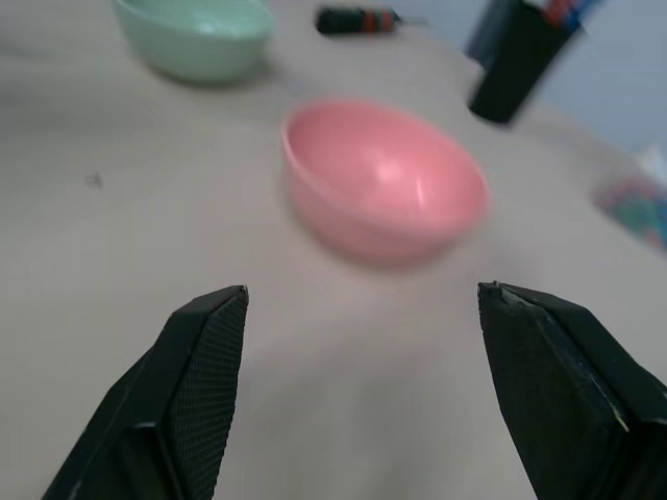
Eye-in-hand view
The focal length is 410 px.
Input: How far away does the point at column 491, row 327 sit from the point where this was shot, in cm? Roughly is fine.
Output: 9
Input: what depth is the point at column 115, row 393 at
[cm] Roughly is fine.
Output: 6
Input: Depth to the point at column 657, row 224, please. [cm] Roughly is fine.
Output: 40
